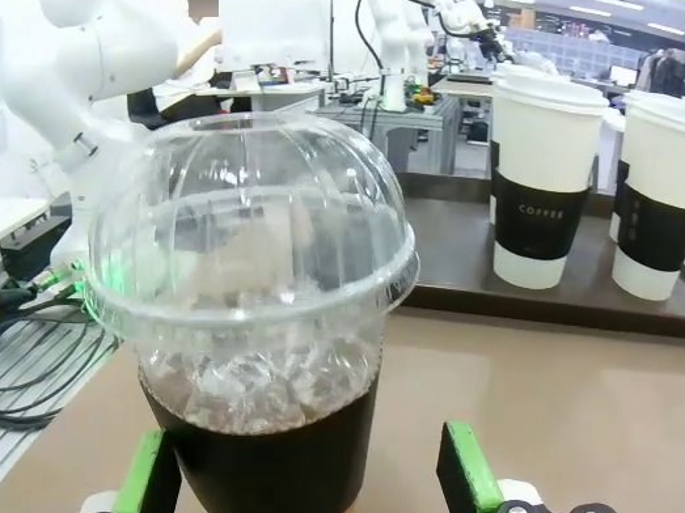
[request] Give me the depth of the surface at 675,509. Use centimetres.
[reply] 17.8 cm.
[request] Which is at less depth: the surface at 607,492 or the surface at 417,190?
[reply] The surface at 607,492.
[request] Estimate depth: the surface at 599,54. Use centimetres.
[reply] 472.5 cm.
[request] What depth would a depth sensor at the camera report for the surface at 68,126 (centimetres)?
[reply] 50.1 cm.
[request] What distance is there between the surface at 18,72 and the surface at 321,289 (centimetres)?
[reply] 57.5 cm.
